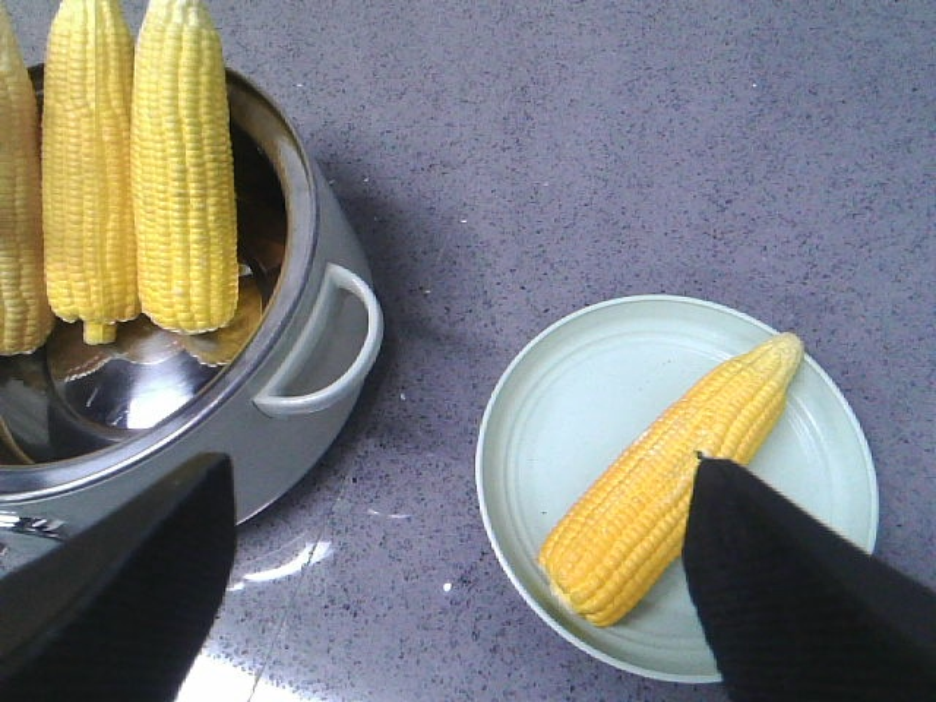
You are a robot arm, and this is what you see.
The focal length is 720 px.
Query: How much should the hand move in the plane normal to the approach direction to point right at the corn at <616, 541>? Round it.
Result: right: 7 cm, down: 14 cm
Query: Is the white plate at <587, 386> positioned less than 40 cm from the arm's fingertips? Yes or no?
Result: yes
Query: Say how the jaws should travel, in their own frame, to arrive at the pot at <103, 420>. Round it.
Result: left: 20 cm, down: 12 cm, forward: 26 cm
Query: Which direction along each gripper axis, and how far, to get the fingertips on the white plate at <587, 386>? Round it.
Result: right: 7 cm, down: 11 cm, forward: 27 cm
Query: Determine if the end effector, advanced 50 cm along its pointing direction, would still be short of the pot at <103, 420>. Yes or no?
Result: no
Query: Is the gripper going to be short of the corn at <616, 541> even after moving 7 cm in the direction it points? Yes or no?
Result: yes
